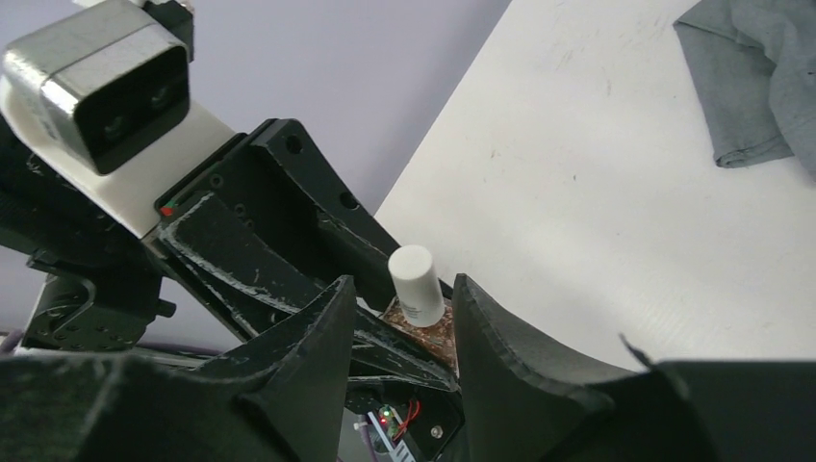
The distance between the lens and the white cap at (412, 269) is 138 millimetres.
